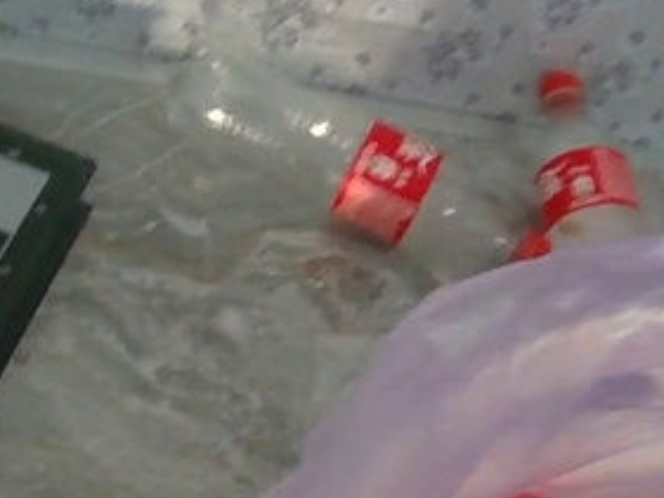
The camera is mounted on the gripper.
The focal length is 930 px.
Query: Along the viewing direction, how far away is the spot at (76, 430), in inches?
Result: 17.9 in.
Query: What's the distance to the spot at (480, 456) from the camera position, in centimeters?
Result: 21.3 cm.
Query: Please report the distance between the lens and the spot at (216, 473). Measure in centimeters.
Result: 46.1 cm.
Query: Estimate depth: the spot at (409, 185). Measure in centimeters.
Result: 52.7 cm.
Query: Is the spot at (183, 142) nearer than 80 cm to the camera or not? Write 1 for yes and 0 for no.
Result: 1
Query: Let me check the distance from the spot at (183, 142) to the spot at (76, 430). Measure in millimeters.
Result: 197 mm.
